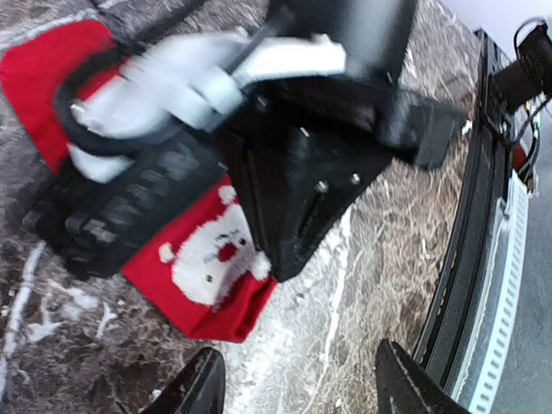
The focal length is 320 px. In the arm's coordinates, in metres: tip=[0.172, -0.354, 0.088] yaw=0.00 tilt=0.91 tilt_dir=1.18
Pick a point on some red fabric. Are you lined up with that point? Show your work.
Red fabric: at (34, 68)
Spot straight below the gripper: (245, 345)
Offset right in the picture ≈ -0.144 m
Offset up in the picture ≈ 0.140 m
Picture right, in the arm's axes = (cos(yaw), sin(yaw)) = (cos(0.00), sin(0.00)) = (1.000, 0.000)
Picture up, in the arm's axes = (-sin(yaw), cos(yaw)) = (0.000, 1.000)
Move = offset right × picture right + offset up × picture up = -0.144 × (1.000, 0.000) + 0.140 × (0.000, 1.000) = (-0.144, 0.140) m
Target = tip + move = (0.172, -0.354) + (-0.144, 0.140) = (0.028, -0.214) m
Distance to move = √((-0.144)² + 0.140²) = 0.201 m
Lined up (within 0.02 m)? 0.201 ≥ 0.02, so no
